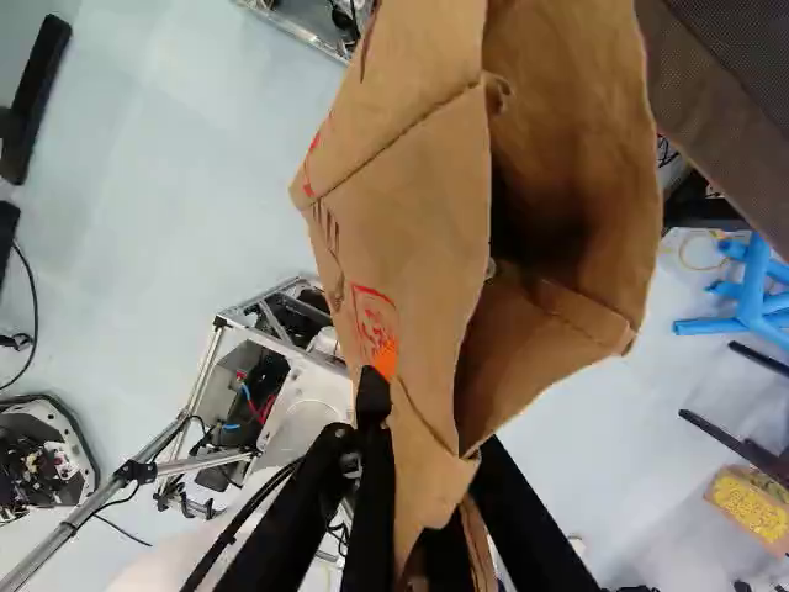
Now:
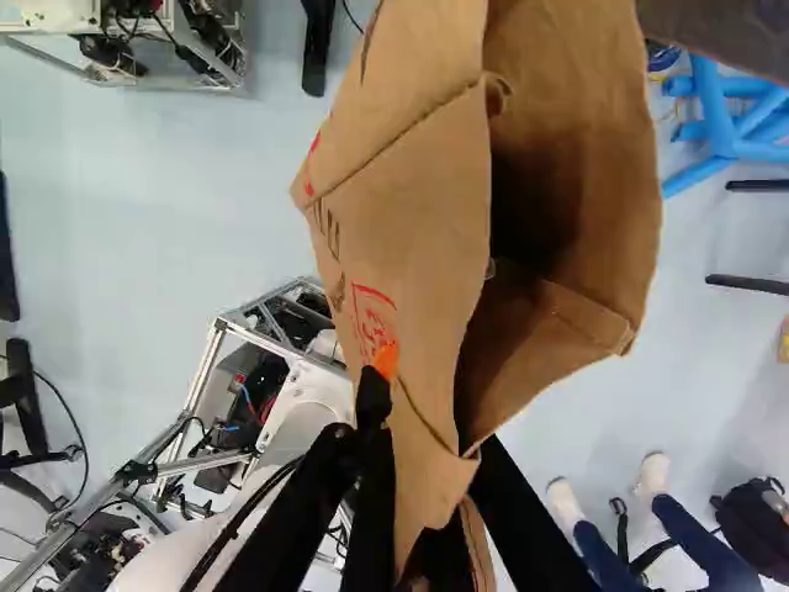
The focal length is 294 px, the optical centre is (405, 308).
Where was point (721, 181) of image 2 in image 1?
[728, 339]
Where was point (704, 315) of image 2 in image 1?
[664, 440]
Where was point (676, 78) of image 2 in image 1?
[733, 242]
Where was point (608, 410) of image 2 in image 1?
[553, 490]
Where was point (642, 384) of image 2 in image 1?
[591, 479]
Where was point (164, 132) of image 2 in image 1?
[267, 74]
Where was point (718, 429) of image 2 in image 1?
[632, 538]
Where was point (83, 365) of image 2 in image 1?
[71, 259]
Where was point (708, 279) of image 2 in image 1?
[681, 412]
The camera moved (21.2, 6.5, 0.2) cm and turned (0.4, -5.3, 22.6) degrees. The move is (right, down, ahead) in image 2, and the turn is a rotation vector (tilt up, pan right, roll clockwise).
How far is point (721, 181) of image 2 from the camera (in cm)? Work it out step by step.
In image 1: (728, 339)
Lens distortion: too large to triangulate
Estimated depth ≈ 109.3 cm
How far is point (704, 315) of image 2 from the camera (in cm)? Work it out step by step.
In image 1: (664, 440)
Lens distortion: small
Without the rotation = (664, 440) rotated by (-0.4, 5.3, -22.6) degrees = (753, 329)
Disparity in x = 753 - 704 = 49 px
Pixels from centre = 753 - 405 = 348 px
Depth = (focal length · move right - pixels from centre · move ahead) / disparity = (294 · 21.2 - 348 · 0.2) / 49 = (6232.8 - 69.6) / 49 = 6163.2 / 49 = 125.8 cm
